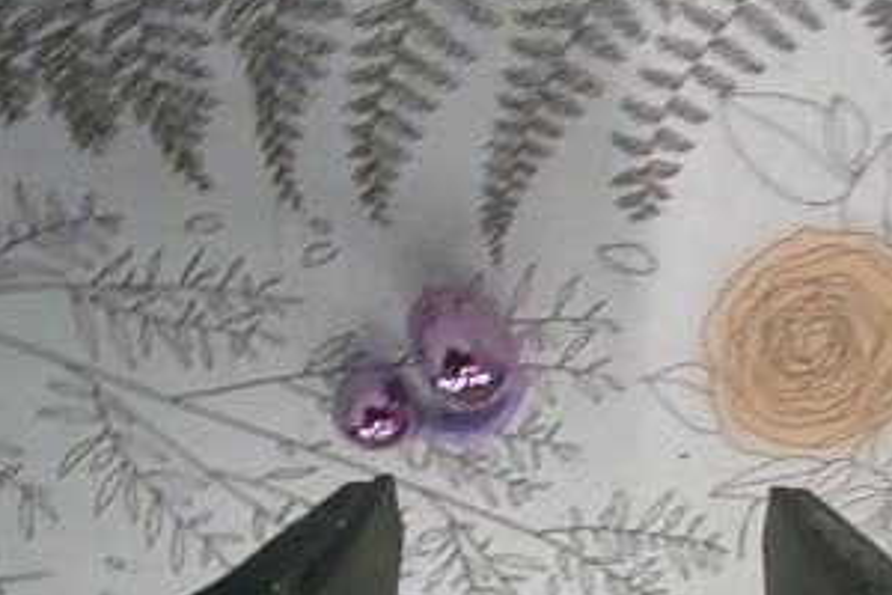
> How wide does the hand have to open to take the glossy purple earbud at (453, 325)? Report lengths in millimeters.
15 mm
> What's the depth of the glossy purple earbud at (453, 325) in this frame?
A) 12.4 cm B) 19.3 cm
B
